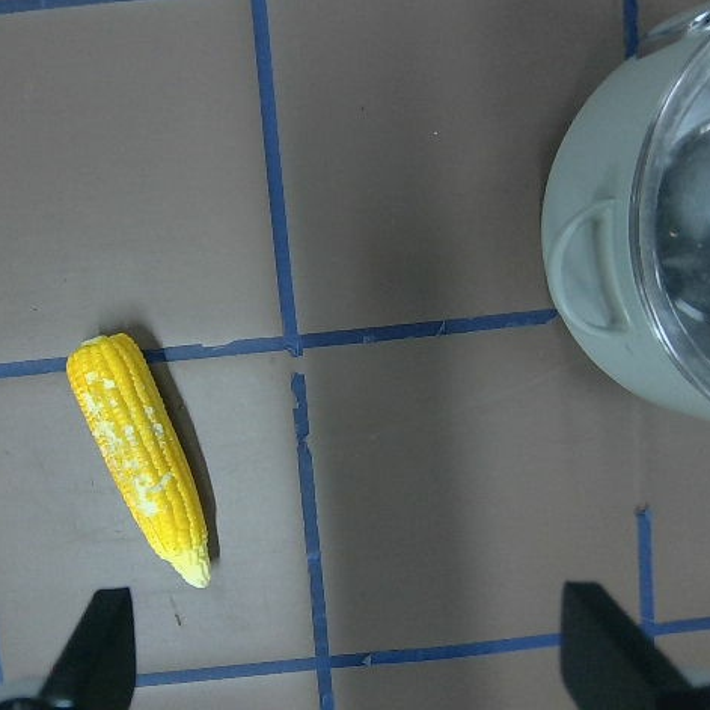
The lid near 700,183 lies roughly 39.6 centimeters from the fingertips.
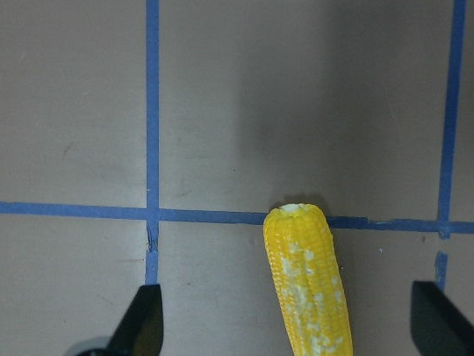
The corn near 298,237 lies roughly 13.1 centimeters from the fingertips.
